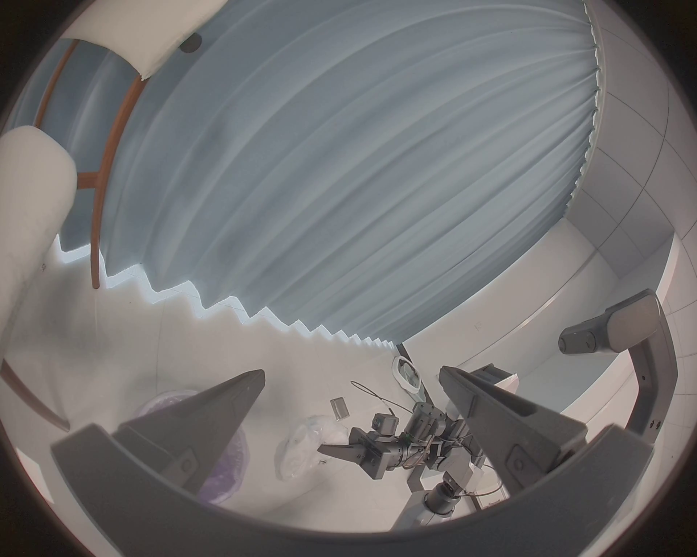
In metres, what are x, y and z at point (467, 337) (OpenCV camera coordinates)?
(1.325, 0.643, 1.813)

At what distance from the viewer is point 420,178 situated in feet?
1.756

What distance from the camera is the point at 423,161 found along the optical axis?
1.695 ft

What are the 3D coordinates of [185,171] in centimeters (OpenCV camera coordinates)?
(-40.3, -27.0, 33.9)

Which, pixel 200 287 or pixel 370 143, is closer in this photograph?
pixel 370 143

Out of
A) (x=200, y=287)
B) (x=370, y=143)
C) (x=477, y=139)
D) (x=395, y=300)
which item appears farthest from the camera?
(x=395, y=300)

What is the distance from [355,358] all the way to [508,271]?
1885 millimetres

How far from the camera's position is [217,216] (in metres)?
0.454

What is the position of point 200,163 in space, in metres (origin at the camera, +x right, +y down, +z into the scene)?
(-0.344, -0.273, 0.327)

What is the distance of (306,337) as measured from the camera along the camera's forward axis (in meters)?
1.077

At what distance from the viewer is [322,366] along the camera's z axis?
102.4 centimetres

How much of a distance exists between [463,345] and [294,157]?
88.08 inches

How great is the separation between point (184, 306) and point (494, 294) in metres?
2.519

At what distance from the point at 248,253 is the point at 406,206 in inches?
21.89

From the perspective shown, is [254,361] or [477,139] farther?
[254,361]

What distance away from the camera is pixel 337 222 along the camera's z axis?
0.623 meters

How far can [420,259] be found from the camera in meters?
0.935

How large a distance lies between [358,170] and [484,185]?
22.78 inches

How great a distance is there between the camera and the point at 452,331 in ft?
6.345

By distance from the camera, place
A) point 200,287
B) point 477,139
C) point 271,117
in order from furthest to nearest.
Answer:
point 200,287
point 477,139
point 271,117

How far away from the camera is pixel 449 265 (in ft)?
3.638

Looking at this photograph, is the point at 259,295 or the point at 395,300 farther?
the point at 395,300

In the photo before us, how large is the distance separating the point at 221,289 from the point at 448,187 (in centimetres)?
90.6
